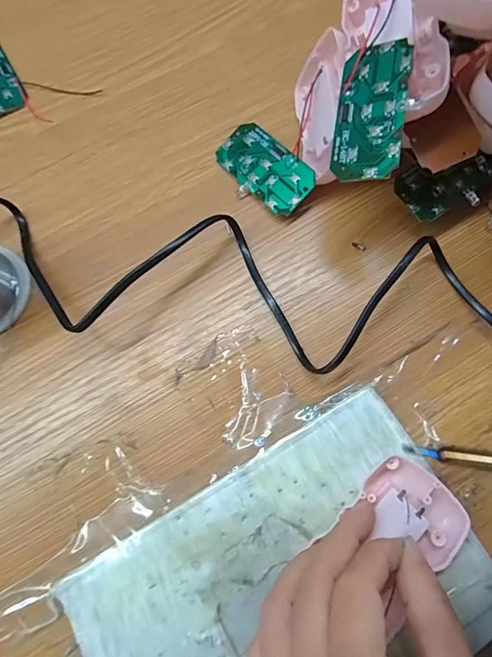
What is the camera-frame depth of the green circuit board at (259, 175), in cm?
26.9
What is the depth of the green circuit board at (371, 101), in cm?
20.9
